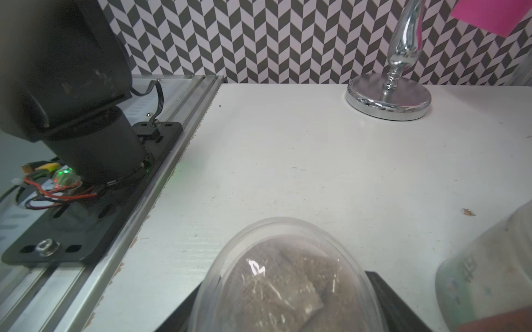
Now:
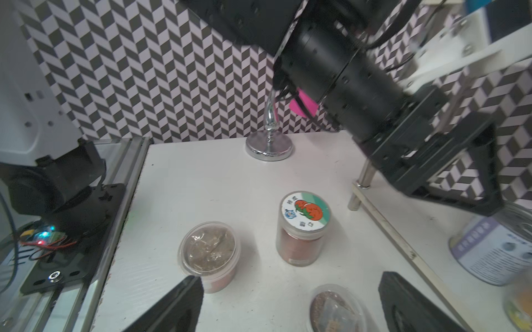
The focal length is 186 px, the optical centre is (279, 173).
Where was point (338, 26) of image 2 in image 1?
out of view
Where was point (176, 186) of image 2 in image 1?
[243, 140]
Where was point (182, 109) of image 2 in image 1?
[264, 36]
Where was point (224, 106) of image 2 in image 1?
[321, 33]
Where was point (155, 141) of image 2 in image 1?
[228, 81]
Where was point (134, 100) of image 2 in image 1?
[208, 18]
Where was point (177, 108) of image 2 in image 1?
[258, 32]
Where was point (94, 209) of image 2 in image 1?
[124, 148]
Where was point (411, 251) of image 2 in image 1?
out of view
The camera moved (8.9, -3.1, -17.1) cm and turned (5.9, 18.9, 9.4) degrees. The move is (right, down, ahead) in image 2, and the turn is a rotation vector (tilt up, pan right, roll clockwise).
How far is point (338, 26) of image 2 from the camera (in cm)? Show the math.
In image 1: out of view, so can't triangulate
Estimated depth ≈ 15.1 cm
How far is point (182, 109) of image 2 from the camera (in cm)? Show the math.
In image 1: (264, 36)
Lens distortion: small, but non-square pixels can throw off triangulation
Estimated depth ≈ 52.8 cm
